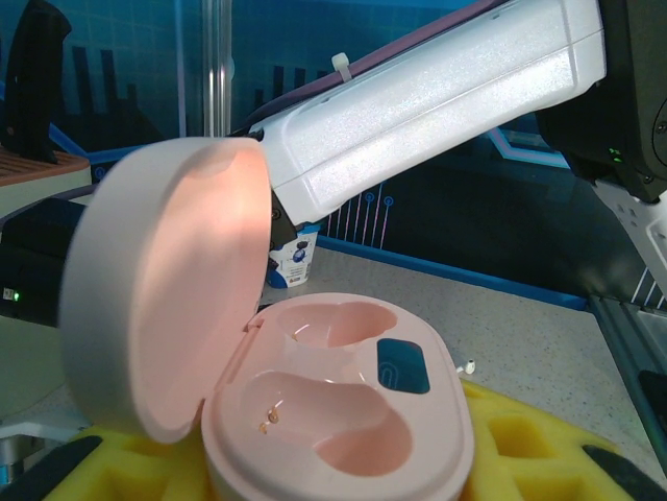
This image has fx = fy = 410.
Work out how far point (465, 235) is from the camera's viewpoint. about 0.723m
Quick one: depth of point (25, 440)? about 0.214m
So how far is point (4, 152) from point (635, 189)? about 0.476m
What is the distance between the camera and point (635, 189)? about 0.236m
